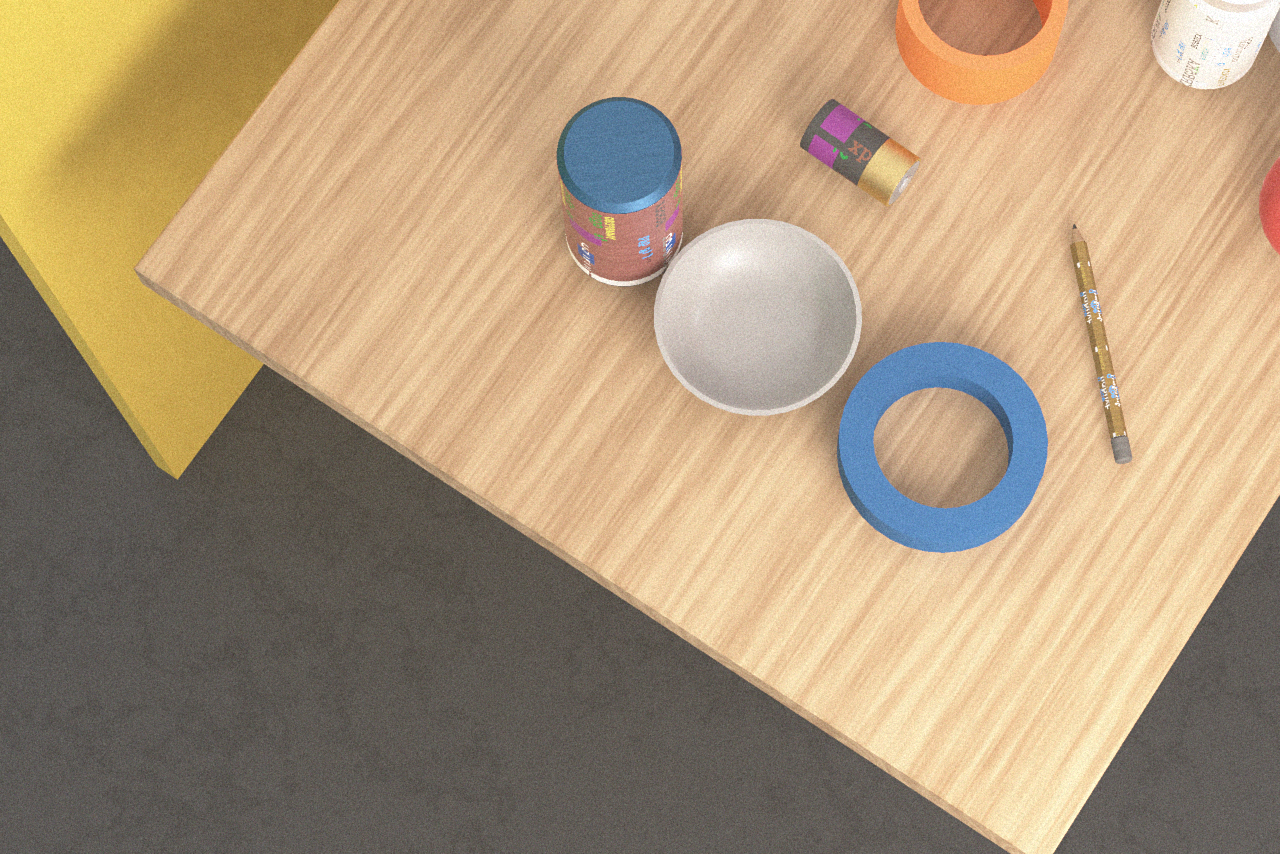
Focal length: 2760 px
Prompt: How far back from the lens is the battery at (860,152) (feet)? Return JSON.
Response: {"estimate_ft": 5.1}

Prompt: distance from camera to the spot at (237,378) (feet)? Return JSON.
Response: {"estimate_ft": 7.1}

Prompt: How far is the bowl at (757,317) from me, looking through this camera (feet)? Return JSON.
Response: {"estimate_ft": 5.1}

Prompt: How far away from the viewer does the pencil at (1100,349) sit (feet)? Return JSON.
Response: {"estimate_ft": 5.0}

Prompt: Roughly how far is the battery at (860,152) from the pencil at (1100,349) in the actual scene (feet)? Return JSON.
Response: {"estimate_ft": 0.6}

